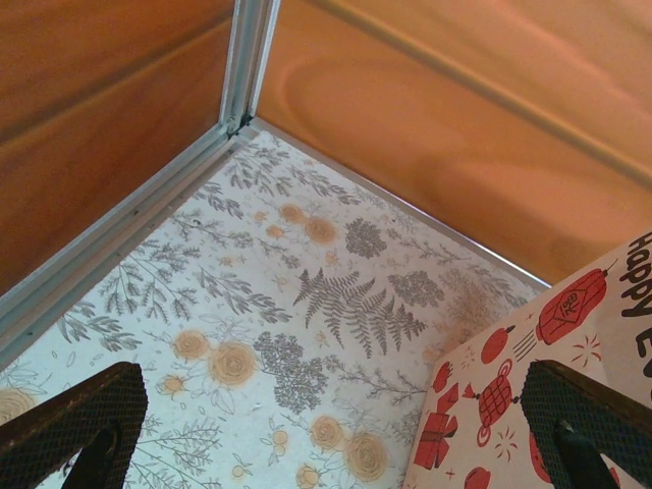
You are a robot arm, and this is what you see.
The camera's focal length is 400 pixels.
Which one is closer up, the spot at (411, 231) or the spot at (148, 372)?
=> The spot at (148, 372).
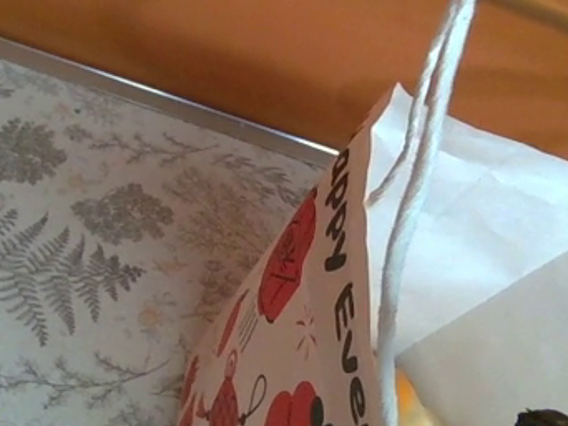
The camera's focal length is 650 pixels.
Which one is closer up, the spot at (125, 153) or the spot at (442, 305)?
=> The spot at (442, 305).
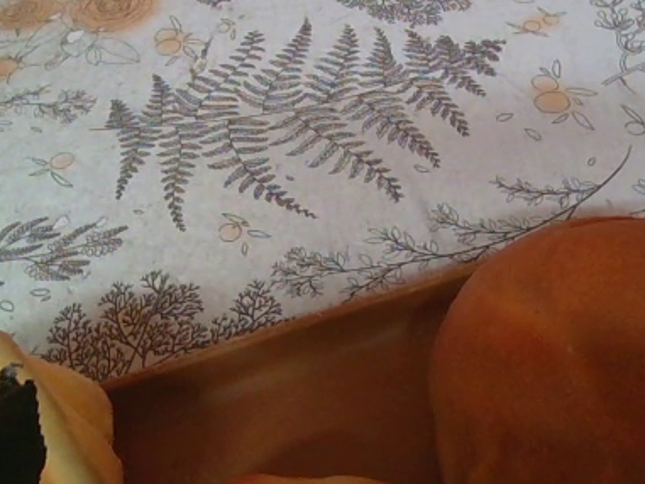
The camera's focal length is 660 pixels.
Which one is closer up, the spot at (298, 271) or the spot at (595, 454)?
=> The spot at (595, 454).
